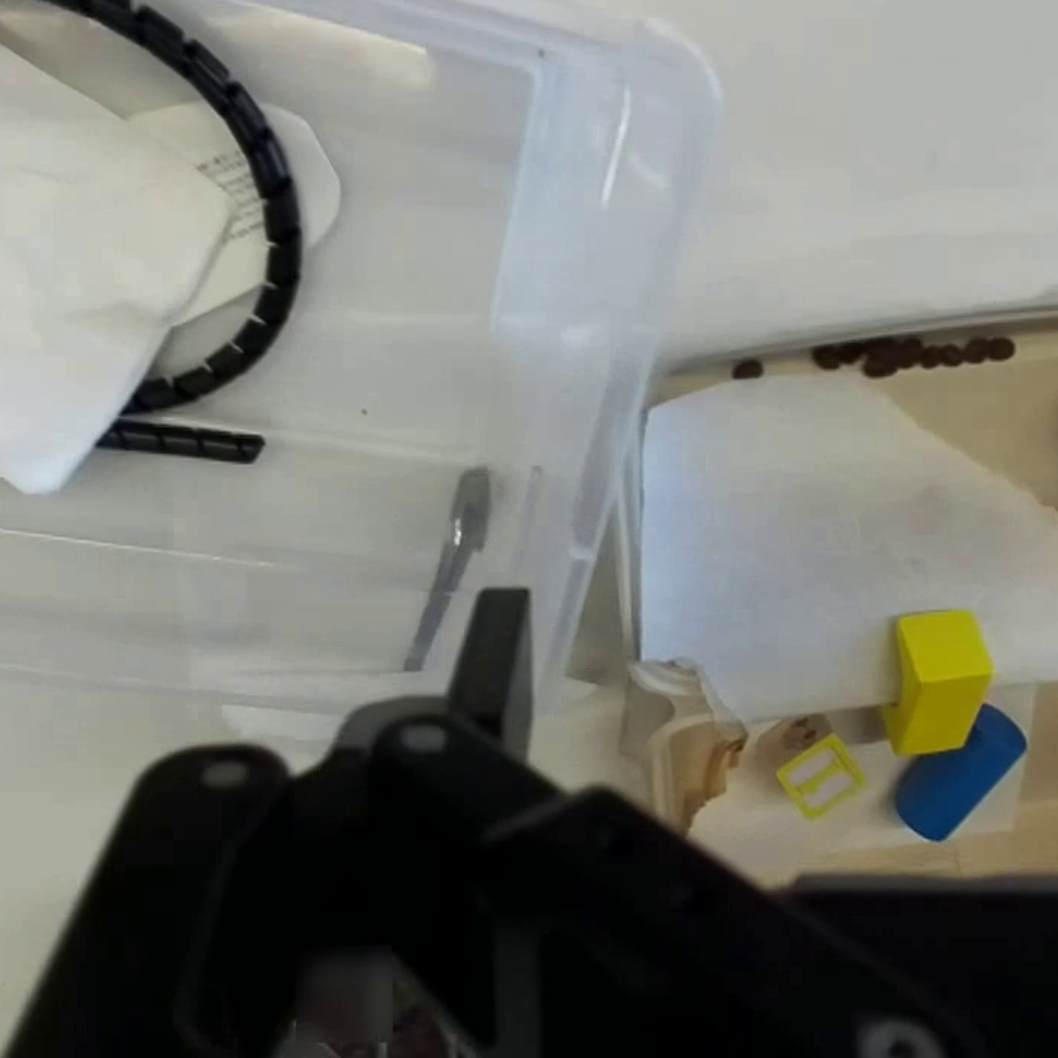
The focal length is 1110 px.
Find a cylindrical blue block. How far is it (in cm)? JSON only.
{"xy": [959, 783], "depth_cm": 47.6}
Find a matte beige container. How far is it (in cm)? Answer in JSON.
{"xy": [1042, 422], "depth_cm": 41.9}
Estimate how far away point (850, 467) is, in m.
0.413
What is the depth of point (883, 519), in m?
0.424
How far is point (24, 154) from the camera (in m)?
0.331
